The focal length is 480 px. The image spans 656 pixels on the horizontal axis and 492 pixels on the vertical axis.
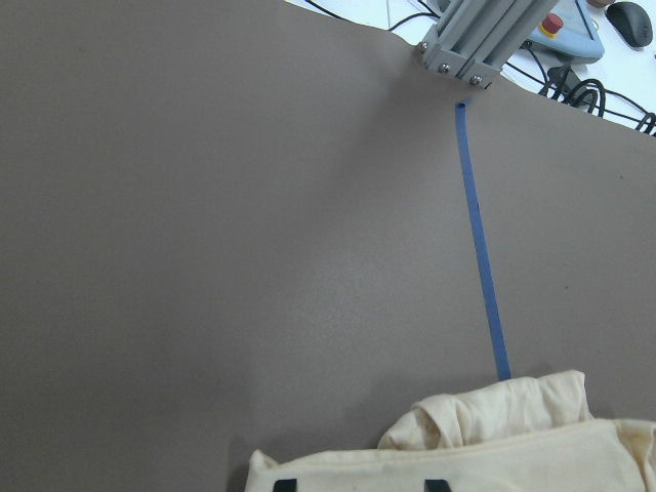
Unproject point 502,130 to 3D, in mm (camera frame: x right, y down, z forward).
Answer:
(152, -103, 416)

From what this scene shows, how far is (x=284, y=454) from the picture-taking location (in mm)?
225

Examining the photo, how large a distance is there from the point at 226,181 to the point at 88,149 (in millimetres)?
75

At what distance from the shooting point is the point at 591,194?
422 millimetres

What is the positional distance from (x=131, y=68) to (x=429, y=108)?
0.226m

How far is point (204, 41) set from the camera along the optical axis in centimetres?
33.1

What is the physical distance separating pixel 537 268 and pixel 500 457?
0.148 metres

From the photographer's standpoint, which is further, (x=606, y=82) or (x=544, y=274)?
(x=606, y=82)

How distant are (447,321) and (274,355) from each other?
0.115m

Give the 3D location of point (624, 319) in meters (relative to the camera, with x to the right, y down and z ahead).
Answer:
(0.224, 0.053, 0.360)

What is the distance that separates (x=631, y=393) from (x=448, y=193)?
0.613 ft

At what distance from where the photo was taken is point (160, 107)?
0.291m

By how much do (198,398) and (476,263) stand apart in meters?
0.203

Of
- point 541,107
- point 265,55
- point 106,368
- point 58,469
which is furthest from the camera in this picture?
point 541,107

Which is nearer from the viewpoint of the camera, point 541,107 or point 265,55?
point 265,55

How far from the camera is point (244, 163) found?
29.5 centimetres

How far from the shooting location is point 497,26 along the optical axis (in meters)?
0.371

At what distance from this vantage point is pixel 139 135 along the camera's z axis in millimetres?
276

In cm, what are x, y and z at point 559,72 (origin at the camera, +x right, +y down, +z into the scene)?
(33.5, -25.7, 69.1)

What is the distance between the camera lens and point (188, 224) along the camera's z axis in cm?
26.1

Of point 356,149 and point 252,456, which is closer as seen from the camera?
point 252,456

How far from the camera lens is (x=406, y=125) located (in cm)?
37.0

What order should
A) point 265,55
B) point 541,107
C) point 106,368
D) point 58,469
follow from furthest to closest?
point 541,107, point 265,55, point 106,368, point 58,469
